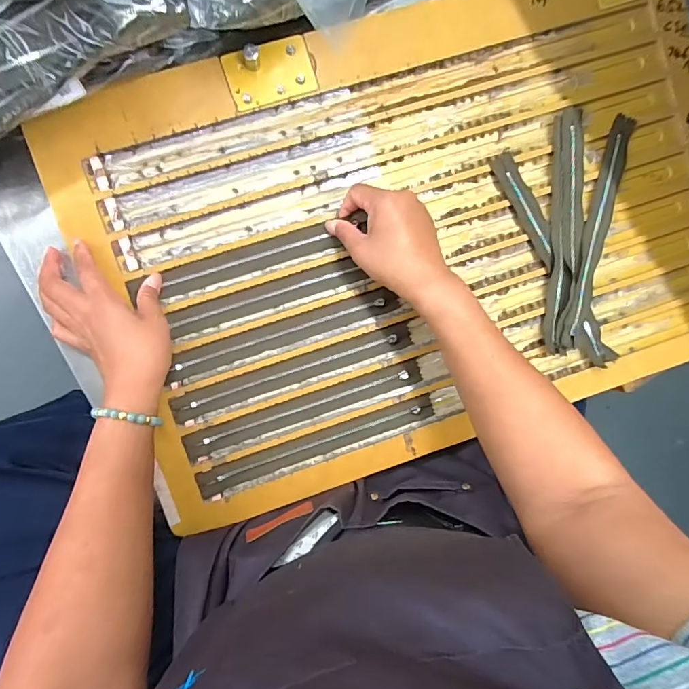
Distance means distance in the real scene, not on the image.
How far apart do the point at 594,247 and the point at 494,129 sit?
0.170 metres

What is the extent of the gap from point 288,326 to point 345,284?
0.076 meters

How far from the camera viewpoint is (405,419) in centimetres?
45.5

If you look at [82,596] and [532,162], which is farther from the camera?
[532,162]

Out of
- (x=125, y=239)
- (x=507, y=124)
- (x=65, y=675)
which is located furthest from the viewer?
(x=507, y=124)

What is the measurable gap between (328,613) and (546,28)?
1.928 feet

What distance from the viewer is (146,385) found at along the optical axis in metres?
0.360

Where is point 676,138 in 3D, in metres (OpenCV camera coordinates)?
(0.373, -0.231, 0.481)

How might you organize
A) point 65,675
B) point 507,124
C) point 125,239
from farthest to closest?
point 507,124 > point 125,239 > point 65,675

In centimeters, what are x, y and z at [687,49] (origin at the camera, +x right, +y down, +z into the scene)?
(37.7, -32.4, 47.3)

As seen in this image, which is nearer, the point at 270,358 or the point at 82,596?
the point at 82,596

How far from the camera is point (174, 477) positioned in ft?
1.396

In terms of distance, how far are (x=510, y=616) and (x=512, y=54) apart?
52.6 centimetres

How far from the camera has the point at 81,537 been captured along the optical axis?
0.294m

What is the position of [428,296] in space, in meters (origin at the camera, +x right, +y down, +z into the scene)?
(0.072, -0.041, 0.364)

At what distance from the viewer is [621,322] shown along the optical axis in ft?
1.570

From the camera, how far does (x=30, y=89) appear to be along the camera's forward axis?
1.166ft

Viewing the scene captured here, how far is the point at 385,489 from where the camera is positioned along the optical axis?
434 mm

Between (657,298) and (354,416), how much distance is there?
37.1 centimetres

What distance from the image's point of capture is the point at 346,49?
17.22 inches

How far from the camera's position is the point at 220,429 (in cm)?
43.3

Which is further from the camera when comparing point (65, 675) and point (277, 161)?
point (277, 161)

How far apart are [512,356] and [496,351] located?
0.014m
